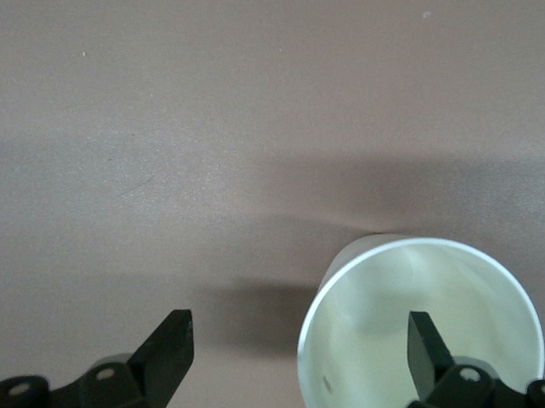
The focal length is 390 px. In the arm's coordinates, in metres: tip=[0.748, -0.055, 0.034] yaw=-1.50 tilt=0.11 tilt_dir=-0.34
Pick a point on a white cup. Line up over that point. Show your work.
White cup: pixel (355, 381)
Going straight down, the gripper lands at: (299, 334)
Error right in the picture ≈ 0.024 m
Error up in the picture ≈ -0.021 m
Picture right, in the arm's axes = (cos(yaw), sin(yaw)) = (cos(-1.50), sin(-1.50)) = (0.071, -0.997)
Picture up, in the arm's axes = (-sin(yaw), cos(yaw)) = (0.997, 0.071)
Move = error right · picture right + error up · picture up = 0.024 · (0.071, -0.997) + (-0.021) · (0.997, 0.071) = (-0.019, -0.025) m
Goal = tip + move = (0.748, -0.055) + (-0.019, -0.025) = (0.729, -0.080) m
Distance to move = √((-0.019)² + (-0.025)²) = 0.031 m
Lined up before the move (within 0.02 m)? 0.031 ≥ 0.02, so no
